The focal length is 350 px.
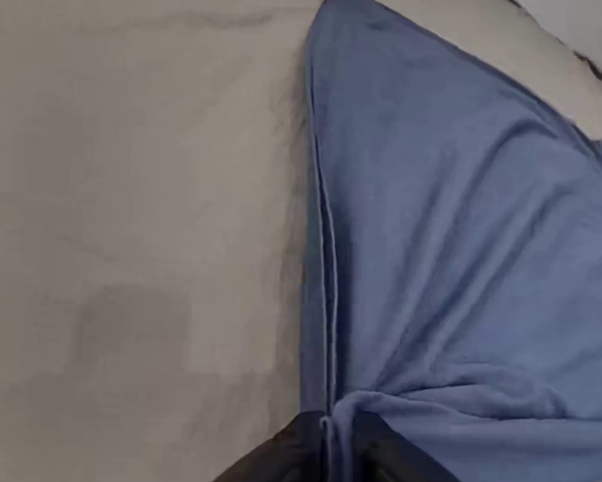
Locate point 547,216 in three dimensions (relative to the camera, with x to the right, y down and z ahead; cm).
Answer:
(22.8, -2.6, 27.2)

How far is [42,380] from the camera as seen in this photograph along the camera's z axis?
124 millimetres

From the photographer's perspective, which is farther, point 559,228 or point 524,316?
point 559,228

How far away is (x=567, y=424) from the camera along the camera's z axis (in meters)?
0.17

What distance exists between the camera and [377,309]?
183mm

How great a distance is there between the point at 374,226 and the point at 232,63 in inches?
6.67

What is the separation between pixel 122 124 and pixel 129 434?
175mm

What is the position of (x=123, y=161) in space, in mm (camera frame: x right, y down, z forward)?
(-104, -47, 187)

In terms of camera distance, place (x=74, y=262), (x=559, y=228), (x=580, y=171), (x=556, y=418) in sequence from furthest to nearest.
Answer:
1. (x=580, y=171)
2. (x=559, y=228)
3. (x=556, y=418)
4. (x=74, y=262)

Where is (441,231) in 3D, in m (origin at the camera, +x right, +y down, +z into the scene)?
(0.093, -0.007, 0.219)

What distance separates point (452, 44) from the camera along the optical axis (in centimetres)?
38.3

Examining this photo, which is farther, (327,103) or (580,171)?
(580,171)

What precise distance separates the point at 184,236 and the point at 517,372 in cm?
21.5

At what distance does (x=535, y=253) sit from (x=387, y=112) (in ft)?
0.56

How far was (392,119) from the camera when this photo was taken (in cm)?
26.5

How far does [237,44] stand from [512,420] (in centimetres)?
34.5

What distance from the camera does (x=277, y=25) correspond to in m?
0.30

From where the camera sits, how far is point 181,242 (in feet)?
0.57

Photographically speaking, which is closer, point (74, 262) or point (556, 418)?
point (74, 262)

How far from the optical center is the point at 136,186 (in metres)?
0.18

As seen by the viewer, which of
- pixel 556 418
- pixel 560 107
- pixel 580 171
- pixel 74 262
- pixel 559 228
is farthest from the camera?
pixel 560 107

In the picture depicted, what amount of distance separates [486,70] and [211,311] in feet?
1.44

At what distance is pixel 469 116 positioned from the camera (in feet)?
0.99
